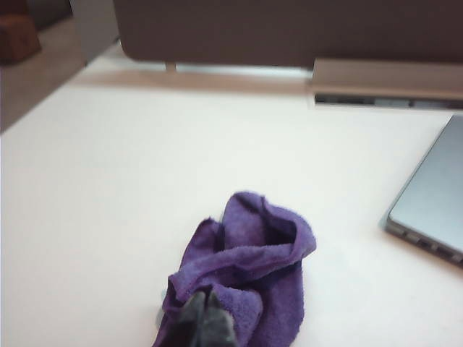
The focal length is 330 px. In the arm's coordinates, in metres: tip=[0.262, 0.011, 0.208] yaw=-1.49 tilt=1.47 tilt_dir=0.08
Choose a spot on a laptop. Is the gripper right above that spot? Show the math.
Laptop: pixel (433, 202)
Going straight down, the gripper lands: below the picture
Gap right in the picture ≈ 0.233 m
Gap up in the picture ≈ 0.243 m
Picture right, in the arm's axes = (cos(yaw), sin(yaw)) = (cos(-1.49), sin(-1.49)) = (0.081, -0.997)
Picture up, in the arm's axes = (-sin(yaw), cos(yaw)) = (0.997, 0.081)
Move = gap right × picture right + gap up × picture up = 0.233 × (0.081, -0.997) + 0.243 × (0.997, 0.081) = (0.261, -0.213) m
Target = tip + move = (0.262, 0.011) + (0.261, -0.213) = (0.523, -0.202) m
Length of the move = √(0.261² + (-0.213)²) = 0.337 m
Lined up (within 0.02 m)? 0.337 ≥ 0.02, so no
